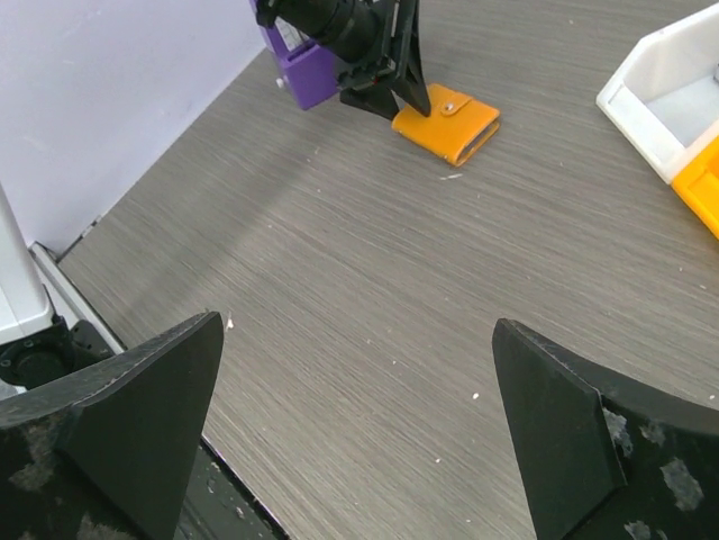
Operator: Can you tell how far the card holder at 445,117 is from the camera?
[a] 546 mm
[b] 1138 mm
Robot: [a] 546 mm
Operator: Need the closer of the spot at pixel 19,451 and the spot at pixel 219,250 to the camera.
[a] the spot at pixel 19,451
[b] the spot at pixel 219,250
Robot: [a] the spot at pixel 19,451
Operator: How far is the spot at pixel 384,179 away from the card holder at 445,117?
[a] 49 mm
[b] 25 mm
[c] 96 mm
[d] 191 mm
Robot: [c] 96 mm
